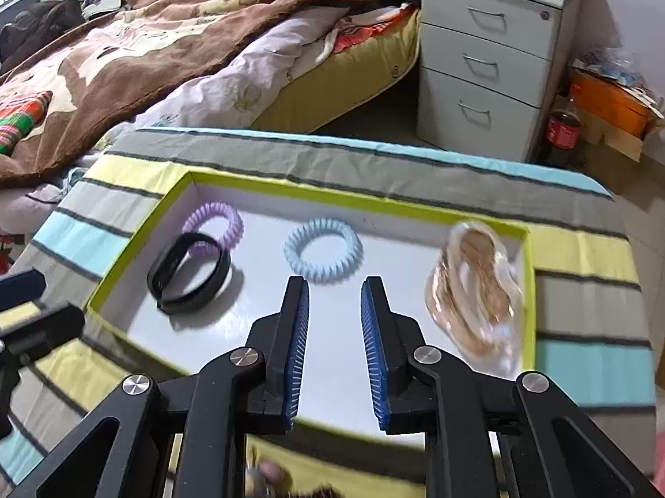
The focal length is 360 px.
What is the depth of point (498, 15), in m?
0.727
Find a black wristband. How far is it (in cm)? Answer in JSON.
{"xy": [172, 255], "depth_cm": 24.3}
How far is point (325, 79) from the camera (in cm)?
82.0
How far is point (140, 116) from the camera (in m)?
0.566
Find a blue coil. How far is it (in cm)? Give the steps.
Location: (329, 271)
Endpoints: (291, 267), (357, 234)
Apparent span = √((357 − 291)² + (267 − 234)²) = 74 px
Physical span ≈ 5.3 cm
Depth = focal length × physical span ÷ apparent span = 360 × 5.3 ÷ 74 = 25.8 cm
